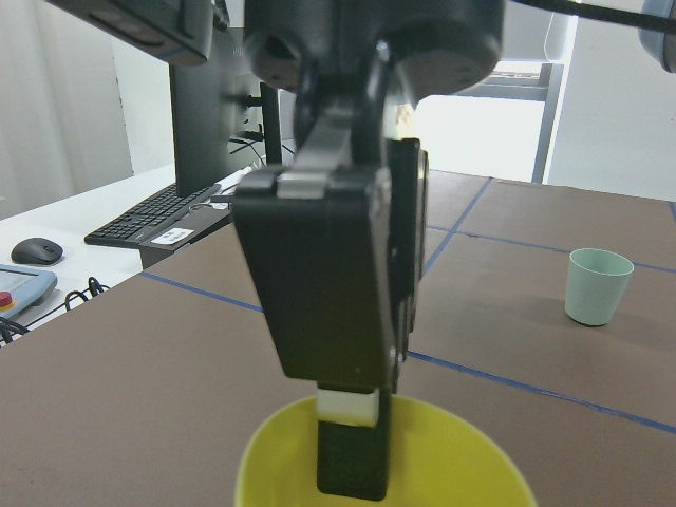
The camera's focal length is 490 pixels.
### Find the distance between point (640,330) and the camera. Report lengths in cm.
64.9 cm

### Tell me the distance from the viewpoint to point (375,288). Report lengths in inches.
5.3 in

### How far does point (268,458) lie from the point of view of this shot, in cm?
16.6 cm

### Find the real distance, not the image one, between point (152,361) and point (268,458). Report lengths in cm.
45.9 cm

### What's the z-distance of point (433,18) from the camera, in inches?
5.6 in

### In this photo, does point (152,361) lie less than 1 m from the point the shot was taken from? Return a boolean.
true

